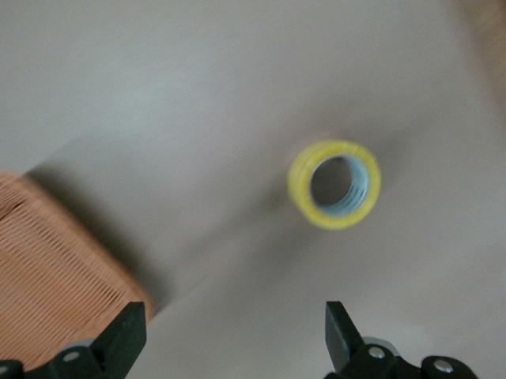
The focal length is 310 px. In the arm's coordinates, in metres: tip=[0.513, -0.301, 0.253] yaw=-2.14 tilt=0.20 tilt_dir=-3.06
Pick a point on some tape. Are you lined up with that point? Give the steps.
Tape: at (341, 215)
Where the gripper would land: (224, 193)
Error right in the image ≈ 0.151 m
Error up in the image ≈ -0.027 m
Image right, in the arm's axes = (cos(yaw), sin(yaw)) = (cos(-2.14), sin(-2.14)) = (-0.539, -0.842)
Image up, in the arm's axes = (-sin(yaw), cos(yaw)) = (0.842, -0.539)
Move = error right · image right + error up · image up = 0.151 · (-0.539, -0.842) + (-0.027) · (0.842, -0.539) = (-0.104, -0.113) m
Target = tip + move = (0.513, -0.301) + (-0.104, -0.113) = (0.409, -0.414) m
Length of the move = √((-0.104)² + (-0.113)²) = 0.154 m
Lined up (within 0.02 m)? 0.154 ≥ 0.02, so no
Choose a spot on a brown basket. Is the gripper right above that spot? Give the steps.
Brown basket: at (64, 288)
Where the gripper would land: (224, 193)
Error right in the image ≈ -0.221 m
Error up in the image ≈ -0.120 m
Image right, in the arm's axes = (cos(yaw), sin(yaw)) = (cos(-2.14), sin(-2.14)) = (-0.539, -0.842)
Image up, in the arm's axes = (-sin(yaw), cos(yaw)) = (0.842, -0.539)
Move = error right · image right + error up · image up = -0.221 · (-0.539, -0.842) + (-0.120) · (0.842, -0.539) = (0.018, 0.251) m
Target = tip + move = (0.513, -0.301) + (0.018, 0.251) = (0.531, -0.050) m
Length of the move = √(0.018² + 0.251²) = 0.252 m
Lined up (within 0.02 m)? 0.252 ≥ 0.02, so no
